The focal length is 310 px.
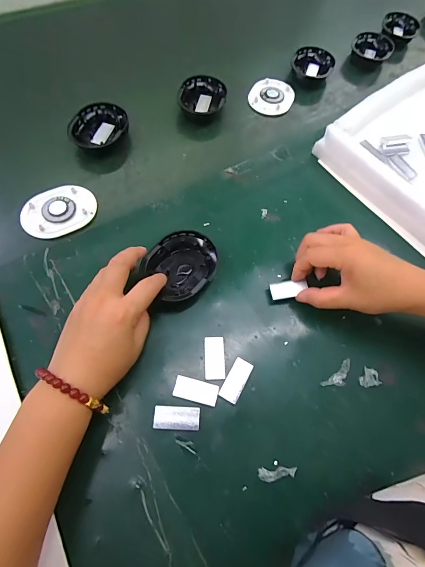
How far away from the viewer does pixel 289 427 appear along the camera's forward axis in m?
0.303

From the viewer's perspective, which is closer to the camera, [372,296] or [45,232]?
[372,296]

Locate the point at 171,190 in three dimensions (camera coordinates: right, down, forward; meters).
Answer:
(-0.055, -0.124, 0.420)

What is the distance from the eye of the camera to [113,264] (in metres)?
0.291

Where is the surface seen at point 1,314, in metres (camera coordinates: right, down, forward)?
(-0.220, 0.033, 0.328)

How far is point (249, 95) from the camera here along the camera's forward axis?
1.699 ft

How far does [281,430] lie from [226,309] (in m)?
0.132

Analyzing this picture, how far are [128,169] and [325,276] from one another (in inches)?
11.74

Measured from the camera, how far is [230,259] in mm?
380

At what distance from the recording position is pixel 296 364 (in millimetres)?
328

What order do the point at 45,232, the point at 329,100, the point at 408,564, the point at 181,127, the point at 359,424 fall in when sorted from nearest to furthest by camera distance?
the point at 408,564 < the point at 359,424 < the point at 45,232 < the point at 181,127 < the point at 329,100

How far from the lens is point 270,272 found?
37.9cm

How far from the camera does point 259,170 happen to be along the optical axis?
44.1cm

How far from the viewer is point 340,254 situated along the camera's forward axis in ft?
1.030

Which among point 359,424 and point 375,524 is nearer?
point 375,524

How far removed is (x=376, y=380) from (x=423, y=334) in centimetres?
8.4

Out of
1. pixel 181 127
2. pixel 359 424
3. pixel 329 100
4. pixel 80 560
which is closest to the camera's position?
pixel 80 560

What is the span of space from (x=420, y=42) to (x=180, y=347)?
0.760 metres

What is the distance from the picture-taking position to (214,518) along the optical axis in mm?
269

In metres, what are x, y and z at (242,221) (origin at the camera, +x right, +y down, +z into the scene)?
(0.038, -0.079, 0.405)

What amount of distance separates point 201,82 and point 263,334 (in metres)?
0.417

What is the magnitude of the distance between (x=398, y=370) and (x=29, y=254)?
42.3 cm

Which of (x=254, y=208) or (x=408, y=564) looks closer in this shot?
(x=408, y=564)
